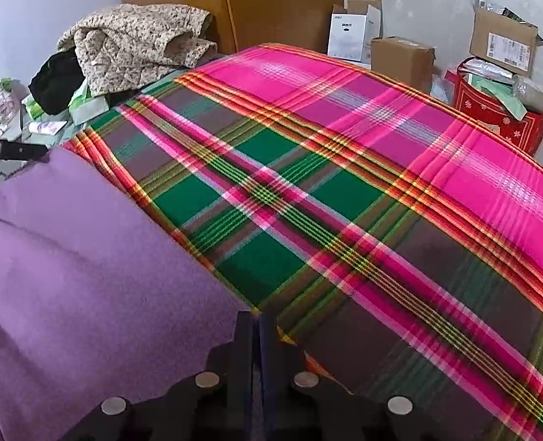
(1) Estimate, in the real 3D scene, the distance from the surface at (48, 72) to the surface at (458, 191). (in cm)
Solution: 94.6
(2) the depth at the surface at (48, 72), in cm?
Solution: 59.4
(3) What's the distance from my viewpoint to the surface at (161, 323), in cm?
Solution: 14.0
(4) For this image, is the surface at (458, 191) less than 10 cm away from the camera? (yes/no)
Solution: no
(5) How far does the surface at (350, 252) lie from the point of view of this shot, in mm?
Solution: 164
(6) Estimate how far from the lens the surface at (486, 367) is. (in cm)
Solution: 11.2
